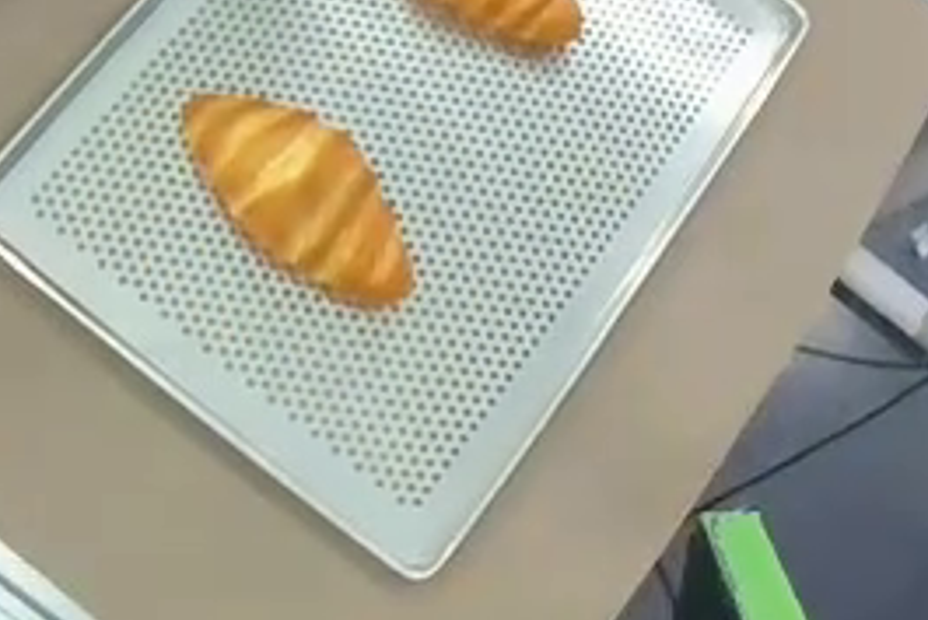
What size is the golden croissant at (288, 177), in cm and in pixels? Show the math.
True size ≈ 14.3 cm
Edge pixels: (205, 95), (406, 295)
Size in the image = √((406 - 205)² + (295 - 95)²) = 284 px
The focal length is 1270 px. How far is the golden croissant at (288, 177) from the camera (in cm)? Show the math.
Distance = focal length × true size / size in the image = 1270 × 14.3 / 284 = 63.9 cm
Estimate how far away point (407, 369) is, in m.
0.650
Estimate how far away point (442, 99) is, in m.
0.693
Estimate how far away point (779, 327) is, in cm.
68.6
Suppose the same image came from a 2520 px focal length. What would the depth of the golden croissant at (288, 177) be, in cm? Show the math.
Distance = focal length × true size / size in the image = 2520 × 14.3 / 284 = 126.9 cm
